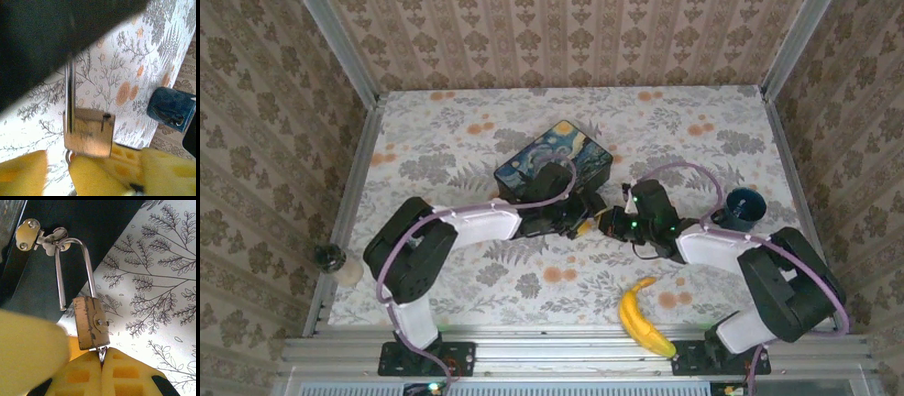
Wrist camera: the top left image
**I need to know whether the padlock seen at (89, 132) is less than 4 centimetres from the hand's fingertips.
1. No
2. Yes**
2. Yes

